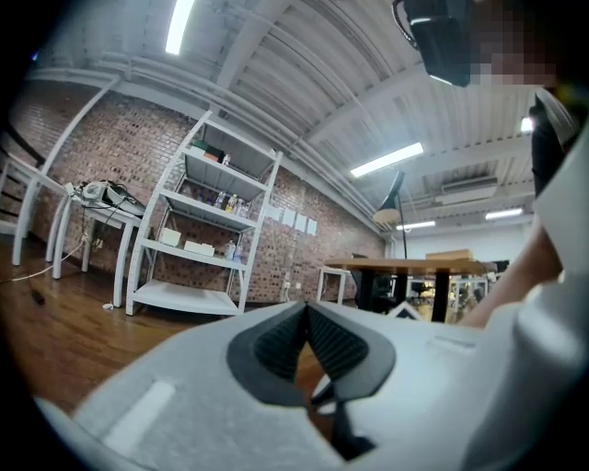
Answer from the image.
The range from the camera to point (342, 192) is 9.7 feet.
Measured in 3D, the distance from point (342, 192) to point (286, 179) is 4.6 feet.
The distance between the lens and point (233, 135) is 3.8 feet.
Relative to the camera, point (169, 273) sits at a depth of 3.8 feet.
